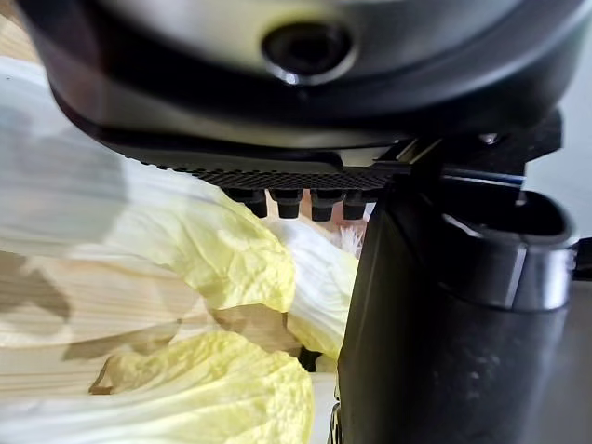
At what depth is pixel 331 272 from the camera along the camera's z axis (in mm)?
241

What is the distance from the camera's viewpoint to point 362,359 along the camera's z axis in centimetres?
6.5

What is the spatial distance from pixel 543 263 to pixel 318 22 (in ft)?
0.148

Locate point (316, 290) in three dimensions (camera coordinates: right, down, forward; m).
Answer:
(0.018, 0.060, 0.233)

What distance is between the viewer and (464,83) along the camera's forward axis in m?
0.040

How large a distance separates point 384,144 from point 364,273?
34 mm

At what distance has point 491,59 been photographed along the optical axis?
0.124ft

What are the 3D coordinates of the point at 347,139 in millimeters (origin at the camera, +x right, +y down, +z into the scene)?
(9, -15, 50)

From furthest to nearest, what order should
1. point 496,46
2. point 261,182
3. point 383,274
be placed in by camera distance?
1. point 261,182
2. point 383,274
3. point 496,46

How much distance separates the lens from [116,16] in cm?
3.9

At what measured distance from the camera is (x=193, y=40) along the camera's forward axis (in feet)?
0.131

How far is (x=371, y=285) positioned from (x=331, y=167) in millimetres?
29

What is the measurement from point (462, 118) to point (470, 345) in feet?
0.117

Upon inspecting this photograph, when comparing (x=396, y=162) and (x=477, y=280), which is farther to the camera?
(x=396, y=162)

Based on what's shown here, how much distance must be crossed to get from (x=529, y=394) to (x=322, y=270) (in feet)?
0.642

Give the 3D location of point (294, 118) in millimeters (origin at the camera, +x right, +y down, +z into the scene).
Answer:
(0, -17, 47)

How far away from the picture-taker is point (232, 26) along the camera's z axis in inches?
1.52

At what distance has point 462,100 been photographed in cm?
4.2

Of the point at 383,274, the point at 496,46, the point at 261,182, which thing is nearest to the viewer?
the point at 496,46

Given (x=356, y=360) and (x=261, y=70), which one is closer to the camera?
(x=261, y=70)

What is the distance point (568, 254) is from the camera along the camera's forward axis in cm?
3.9

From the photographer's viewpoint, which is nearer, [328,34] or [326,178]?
[328,34]
